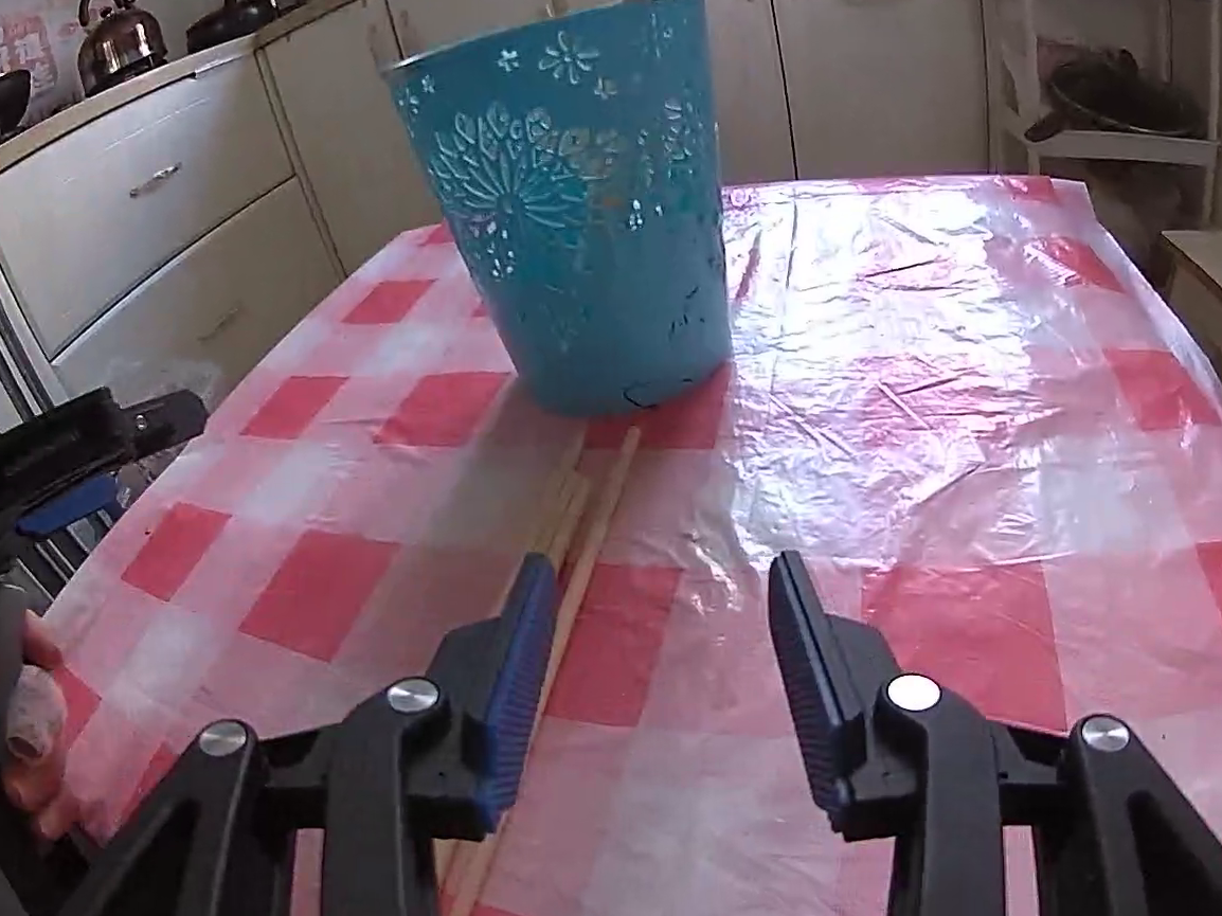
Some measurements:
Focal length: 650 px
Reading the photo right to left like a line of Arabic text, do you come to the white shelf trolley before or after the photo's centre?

before

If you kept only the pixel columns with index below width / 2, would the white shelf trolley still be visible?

no

